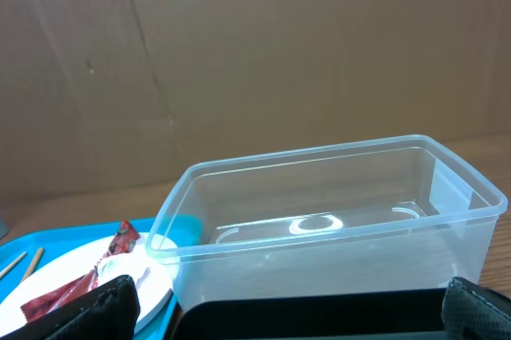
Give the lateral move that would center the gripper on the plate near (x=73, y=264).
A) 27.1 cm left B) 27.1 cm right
A)

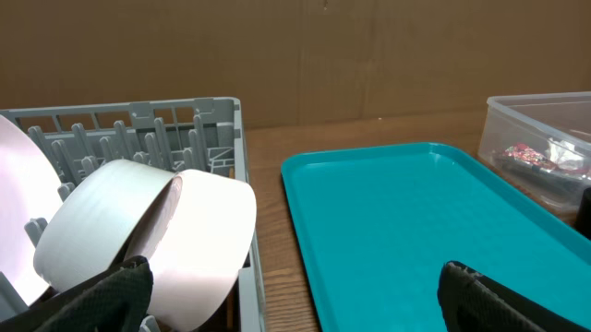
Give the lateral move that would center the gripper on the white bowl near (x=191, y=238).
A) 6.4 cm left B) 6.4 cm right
A)

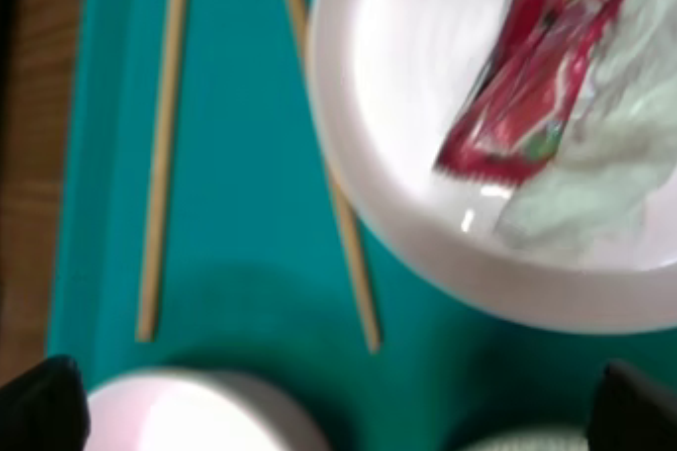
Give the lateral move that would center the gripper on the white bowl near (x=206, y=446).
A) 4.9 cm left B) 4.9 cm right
A)

